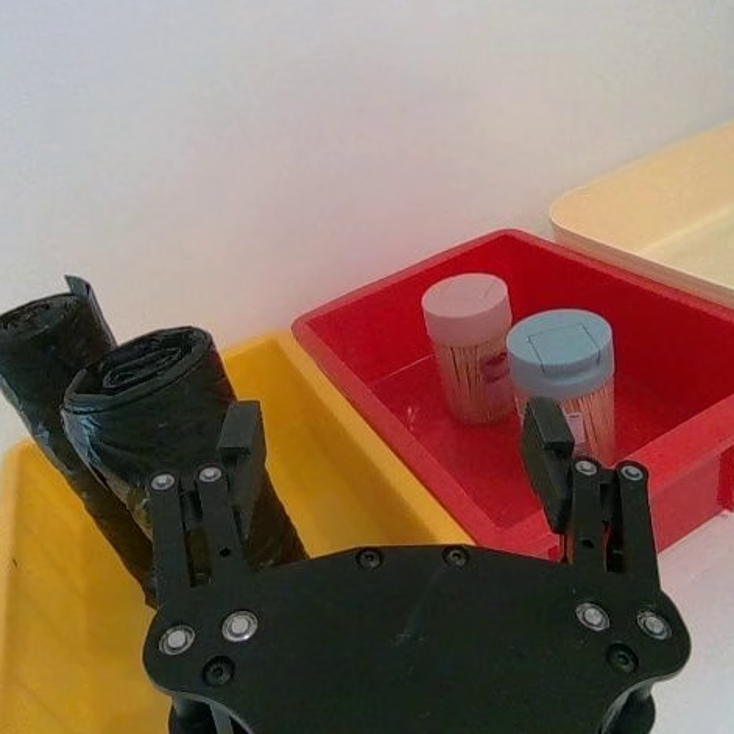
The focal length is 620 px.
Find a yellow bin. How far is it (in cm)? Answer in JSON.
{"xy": [66, 613], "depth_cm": 31.2}
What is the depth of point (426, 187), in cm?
49.3
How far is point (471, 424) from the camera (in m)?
0.404
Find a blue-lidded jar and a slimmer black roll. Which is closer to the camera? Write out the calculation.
Blue-lidded jar: pixel (561, 351), depth ≈ 30.3 cm
Slimmer black roll: pixel (35, 348), depth ≈ 24.6 cm
Comparison: 24.6 < 30.3
Closer to the camera: slimmer black roll
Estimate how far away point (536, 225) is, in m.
0.554
